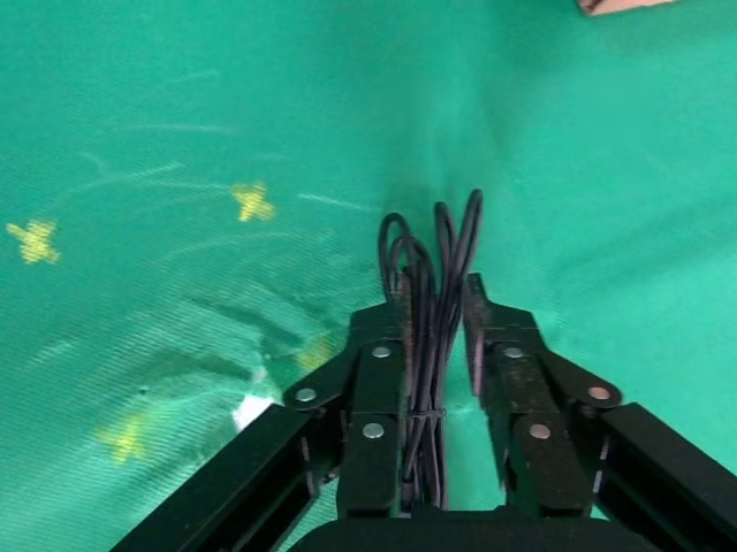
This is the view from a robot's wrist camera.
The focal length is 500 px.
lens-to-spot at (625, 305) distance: 7.9 inches
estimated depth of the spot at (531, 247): 7.7 inches
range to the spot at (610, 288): 7.9 inches
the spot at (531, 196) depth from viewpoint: 7.9 inches
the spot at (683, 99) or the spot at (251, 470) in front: the spot at (251, 470)
